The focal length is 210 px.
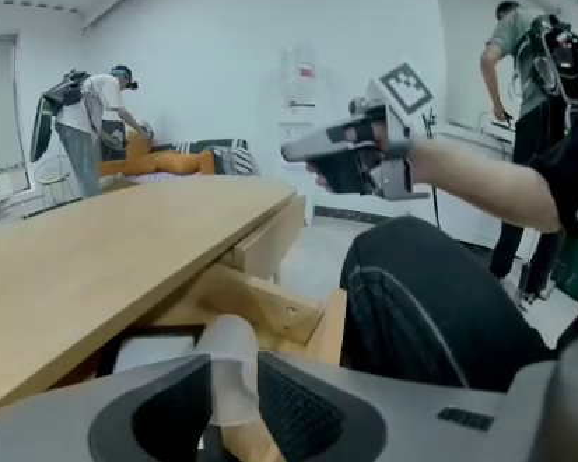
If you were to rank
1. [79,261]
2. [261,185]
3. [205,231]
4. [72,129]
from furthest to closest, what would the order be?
[72,129], [261,185], [205,231], [79,261]

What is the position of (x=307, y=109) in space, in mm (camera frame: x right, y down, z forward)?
(146, -796, 1345)

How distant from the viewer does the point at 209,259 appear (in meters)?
0.202

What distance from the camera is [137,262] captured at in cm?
15.8

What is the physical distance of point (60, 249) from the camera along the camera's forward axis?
155mm

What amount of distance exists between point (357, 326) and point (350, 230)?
4.844ft

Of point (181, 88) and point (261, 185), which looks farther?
point (181, 88)

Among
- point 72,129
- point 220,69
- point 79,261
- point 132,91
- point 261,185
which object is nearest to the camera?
point 79,261

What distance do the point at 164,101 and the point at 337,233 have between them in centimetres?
212.6

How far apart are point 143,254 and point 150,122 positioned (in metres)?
2.535

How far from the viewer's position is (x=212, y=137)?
184.7 centimetres

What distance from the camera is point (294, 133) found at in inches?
55.89

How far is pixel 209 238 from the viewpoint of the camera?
0.220 meters

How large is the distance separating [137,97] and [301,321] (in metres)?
2.854

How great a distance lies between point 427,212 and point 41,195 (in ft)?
12.766

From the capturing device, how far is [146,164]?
1.513 m

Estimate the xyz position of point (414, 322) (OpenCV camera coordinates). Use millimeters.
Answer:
(102, 68, 153)

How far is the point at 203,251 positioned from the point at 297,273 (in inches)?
33.38

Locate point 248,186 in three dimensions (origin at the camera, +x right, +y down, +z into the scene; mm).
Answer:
(-100, -113, 527)

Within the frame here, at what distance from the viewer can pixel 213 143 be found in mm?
1819

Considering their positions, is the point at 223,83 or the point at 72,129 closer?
the point at 72,129

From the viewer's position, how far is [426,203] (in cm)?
136.4
